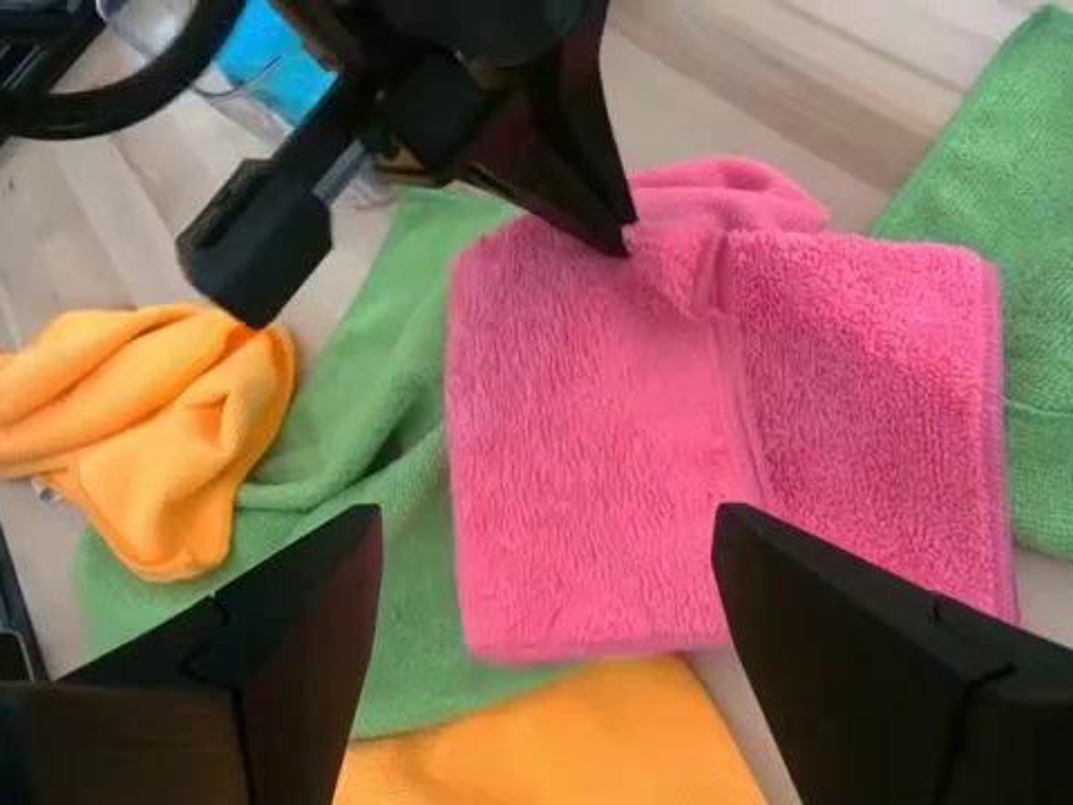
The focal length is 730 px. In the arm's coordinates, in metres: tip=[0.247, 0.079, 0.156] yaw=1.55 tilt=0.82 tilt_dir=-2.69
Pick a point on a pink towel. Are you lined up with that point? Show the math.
Pink towel: at (720, 437)
Where the gripper would land if it went straight down: (732, 609)
Offset right in the picture ≈ 0.006 m
Offset up in the picture ≈ 0.055 m
Picture right, in the arm's axes = (cos(yaw), sin(yaw)) = (cos(1.55), sin(1.55)) = (0.021, 1.000)
Picture up, in the arm's axes = (-sin(yaw), cos(yaw)) = (-1.000, 0.021)
Move = offset right · picture right + offset up · picture up = 0.006 · (0.021, 1.000) + 0.055 · (-1.000, 0.021) = (-0.055, 0.007) m
Target = tip + move = (0.247, 0.079) + (-0.055, 0.007) = (0.192, 0.086) m
Distance to move = √((-0.055)² + 0.007²) = 0.055 m
Lined up (within 0.02 m)? 0.055 ≥ 0.02, so no
